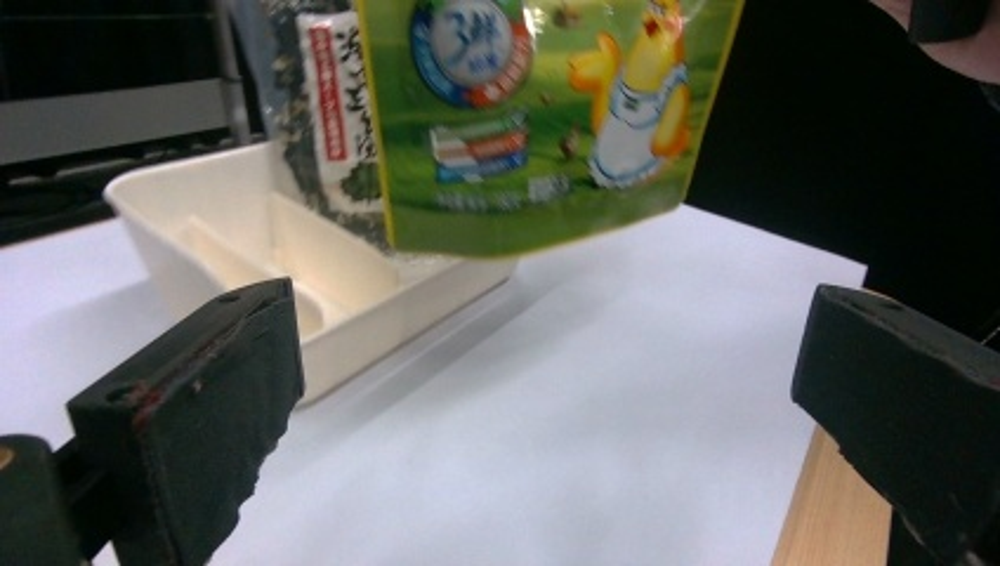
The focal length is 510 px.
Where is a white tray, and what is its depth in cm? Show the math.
Pixel: (402, 298)
Edges: (109, 185), (414, 334)
Size in pixels = sqrt((414 - 109)^2 + (334 - 185)^2) = 339 px
Real size ≈ 18.0 cm
Distance = focal length * real size / size in pixels = 510 * 18.0 / 339 = 27.1 cm
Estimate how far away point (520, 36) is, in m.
0.183
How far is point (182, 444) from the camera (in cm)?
5.9
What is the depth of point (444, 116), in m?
0.191
